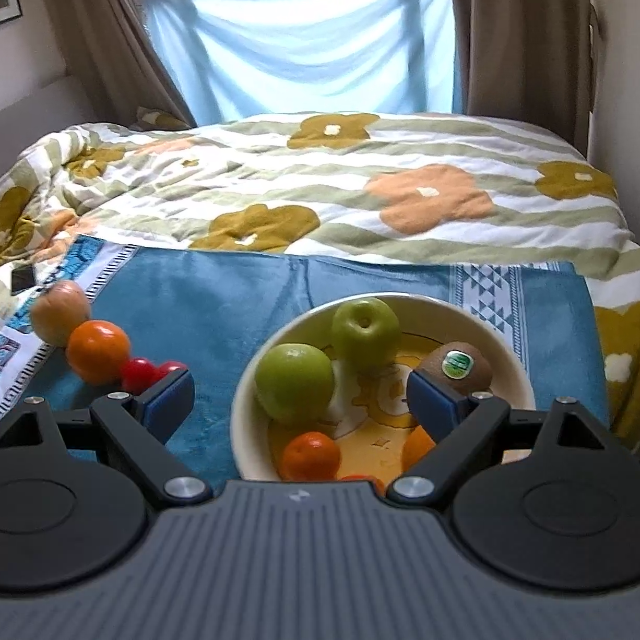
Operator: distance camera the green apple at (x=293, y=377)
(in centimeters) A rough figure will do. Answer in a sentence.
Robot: Along the camera's viewing axis, the green apple at (x=293, y=377) is 25 cm out.
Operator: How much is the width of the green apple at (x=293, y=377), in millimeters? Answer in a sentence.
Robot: The green apple at (x=293, y=377) is roughly 55 mm across.
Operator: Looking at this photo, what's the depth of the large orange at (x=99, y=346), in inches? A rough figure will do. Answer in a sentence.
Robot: The range from the camera to the large orange at (x=99, y=346) is 12 in.
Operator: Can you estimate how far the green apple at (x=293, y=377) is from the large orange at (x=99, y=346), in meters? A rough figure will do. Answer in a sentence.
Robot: The estimated distance from the green apple at (x=293, y=377) to the large orange at (x=99, y=346) is 0.18 m.
